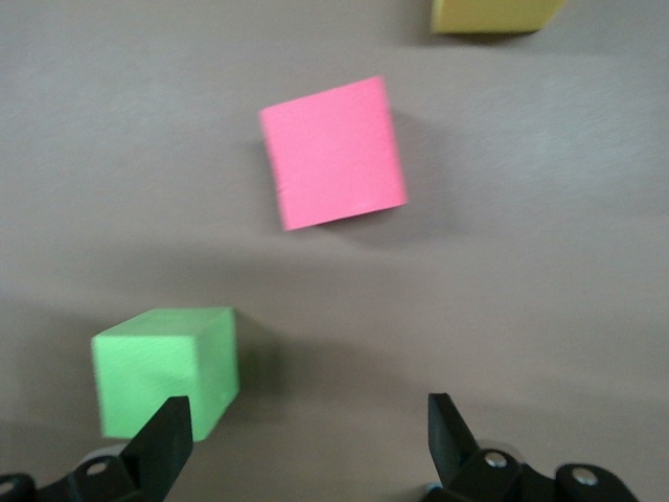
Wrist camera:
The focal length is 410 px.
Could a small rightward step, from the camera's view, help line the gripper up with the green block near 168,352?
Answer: no
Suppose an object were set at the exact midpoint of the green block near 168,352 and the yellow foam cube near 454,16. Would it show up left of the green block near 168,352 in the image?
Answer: no
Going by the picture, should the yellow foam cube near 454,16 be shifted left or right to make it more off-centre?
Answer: right
